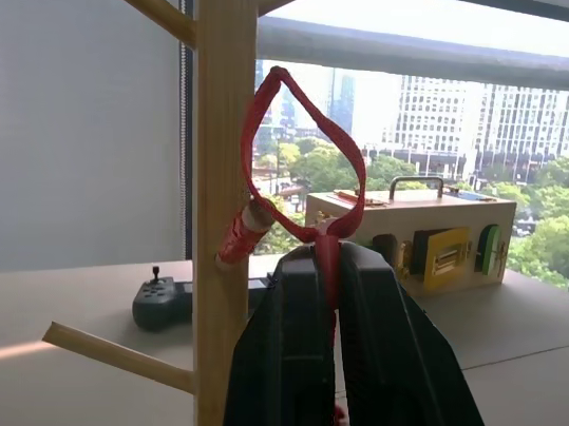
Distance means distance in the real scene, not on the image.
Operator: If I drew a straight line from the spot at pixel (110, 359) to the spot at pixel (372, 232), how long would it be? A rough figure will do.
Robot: 374 millimeters
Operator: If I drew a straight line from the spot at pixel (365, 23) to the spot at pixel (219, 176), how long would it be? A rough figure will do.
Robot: 939 millimeters
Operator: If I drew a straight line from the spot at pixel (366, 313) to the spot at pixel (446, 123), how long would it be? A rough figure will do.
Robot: 1191 millimeters
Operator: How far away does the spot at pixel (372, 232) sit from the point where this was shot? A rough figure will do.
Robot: 508 millimeters
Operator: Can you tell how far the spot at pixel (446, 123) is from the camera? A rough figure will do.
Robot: 1149 millimeters
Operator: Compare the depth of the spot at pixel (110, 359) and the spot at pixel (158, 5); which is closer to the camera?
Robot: the spot at pixel (158, 5)
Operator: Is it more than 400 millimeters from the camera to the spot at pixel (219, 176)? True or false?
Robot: false
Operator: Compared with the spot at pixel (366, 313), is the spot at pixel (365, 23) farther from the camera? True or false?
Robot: true
